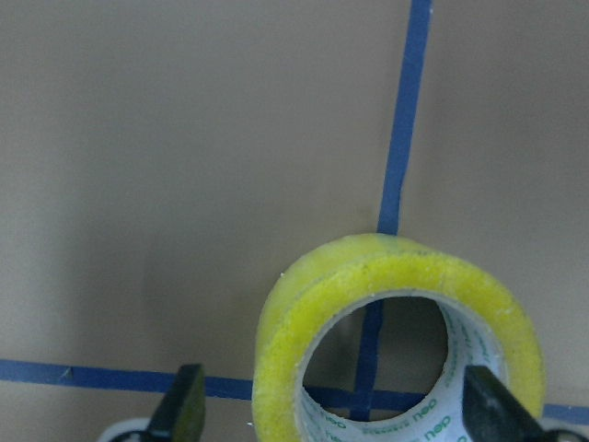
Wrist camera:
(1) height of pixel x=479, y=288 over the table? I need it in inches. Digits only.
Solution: 1.9
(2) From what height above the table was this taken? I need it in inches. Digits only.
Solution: 8.0
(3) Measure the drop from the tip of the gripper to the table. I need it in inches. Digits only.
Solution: 2.0
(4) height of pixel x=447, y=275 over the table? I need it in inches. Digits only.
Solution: 1.9
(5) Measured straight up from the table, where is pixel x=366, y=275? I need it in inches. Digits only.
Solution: 1.9
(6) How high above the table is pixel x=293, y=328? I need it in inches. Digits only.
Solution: 2.0
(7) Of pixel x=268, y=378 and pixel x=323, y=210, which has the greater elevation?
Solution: pixel x=268, y=378
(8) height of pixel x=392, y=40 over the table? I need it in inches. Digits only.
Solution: 0.0
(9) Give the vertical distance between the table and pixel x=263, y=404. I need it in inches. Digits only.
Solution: 2.0
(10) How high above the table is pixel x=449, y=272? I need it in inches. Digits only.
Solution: 1.9
